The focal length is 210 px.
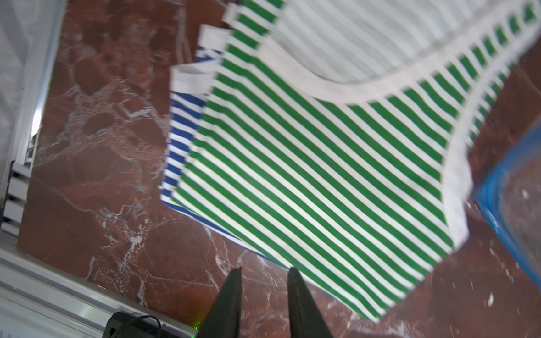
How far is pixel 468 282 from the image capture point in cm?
24.2

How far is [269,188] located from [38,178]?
0.257m

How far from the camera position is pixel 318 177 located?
185 millimetres

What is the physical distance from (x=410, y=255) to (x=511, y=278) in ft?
0.427

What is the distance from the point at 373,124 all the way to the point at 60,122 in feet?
1.001

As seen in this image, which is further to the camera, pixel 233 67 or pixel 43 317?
pixel 43 317

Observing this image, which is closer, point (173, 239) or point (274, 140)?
point (274, 140)

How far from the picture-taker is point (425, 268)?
218mm

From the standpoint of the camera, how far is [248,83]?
17.4 centimetres

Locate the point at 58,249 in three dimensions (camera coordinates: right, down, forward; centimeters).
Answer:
(-25.0, 8.8, 24.3)

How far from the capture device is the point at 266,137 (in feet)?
0.592

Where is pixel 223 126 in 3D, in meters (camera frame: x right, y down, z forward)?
(-0.042, -0.036, 0.185)

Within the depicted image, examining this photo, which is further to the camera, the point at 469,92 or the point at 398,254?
the point at 398,254

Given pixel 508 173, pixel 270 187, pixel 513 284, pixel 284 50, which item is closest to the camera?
pixel 284 50

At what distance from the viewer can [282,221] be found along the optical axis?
0.206 metres

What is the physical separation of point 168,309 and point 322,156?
25.0 cm

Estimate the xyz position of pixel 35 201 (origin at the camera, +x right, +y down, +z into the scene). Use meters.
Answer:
(-0.266, 0.034, 0.232)

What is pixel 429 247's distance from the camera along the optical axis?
21.2 cm

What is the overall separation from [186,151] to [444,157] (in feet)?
0.751

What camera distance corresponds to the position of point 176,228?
0.770ft

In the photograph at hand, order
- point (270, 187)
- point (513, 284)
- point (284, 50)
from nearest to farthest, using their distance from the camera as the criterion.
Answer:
point (284, 50), point (270, 187), point (513, 284)

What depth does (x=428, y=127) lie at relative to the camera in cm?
17.7

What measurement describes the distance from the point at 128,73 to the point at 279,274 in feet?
0.830
